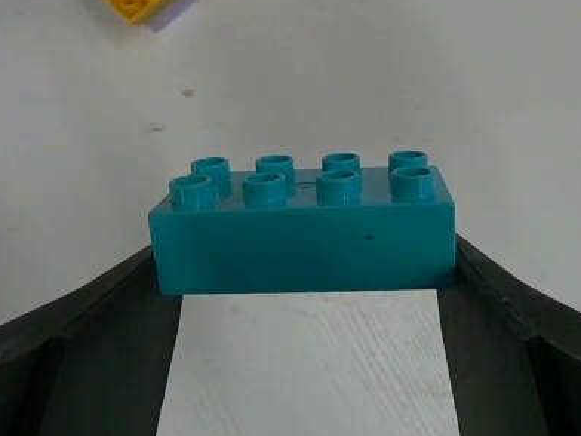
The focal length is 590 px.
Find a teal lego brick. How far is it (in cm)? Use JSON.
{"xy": [279, 227], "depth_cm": 12.1}
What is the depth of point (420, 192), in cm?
12.1
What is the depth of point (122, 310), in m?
0.105
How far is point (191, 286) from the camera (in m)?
0.127
